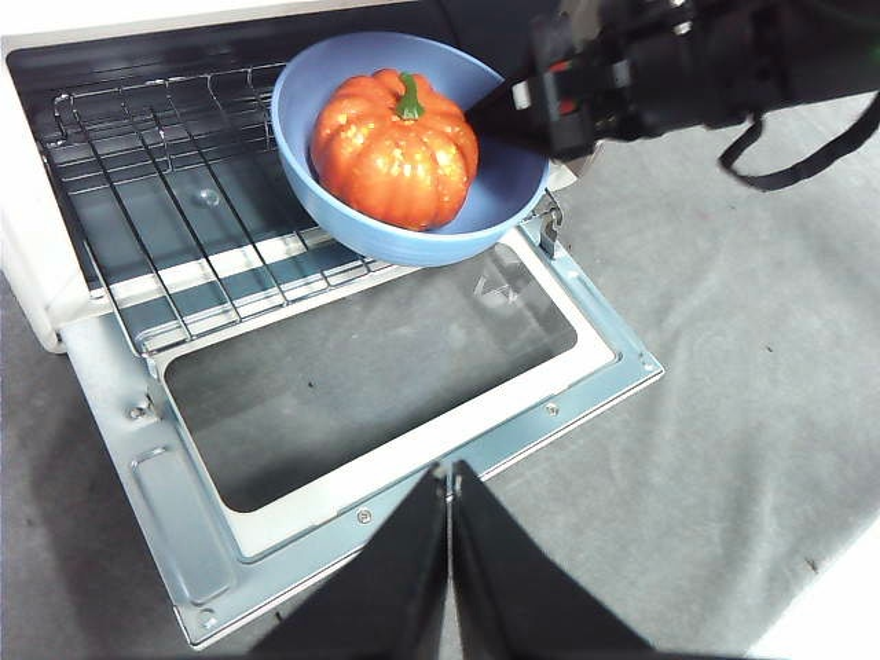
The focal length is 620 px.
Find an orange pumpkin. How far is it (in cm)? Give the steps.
Position in the image: (395, 150)
Opposite edges: (324, 110), (469, 182)
Size in pixels = √((469 - 324)² + (182 - 110)²) = 162 px
Real size ≈ 8.0 cm
Distance from the camera = focal length · real size / size in pixels = 620 · 8.0 / 162 = 30.6 cm
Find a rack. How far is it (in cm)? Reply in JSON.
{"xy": [157, 220], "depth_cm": 36.0}
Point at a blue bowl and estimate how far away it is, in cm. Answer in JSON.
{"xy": [512, 178], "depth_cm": 34.4}
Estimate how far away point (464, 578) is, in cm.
8.9
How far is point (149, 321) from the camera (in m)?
0.316
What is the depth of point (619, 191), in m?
0.537
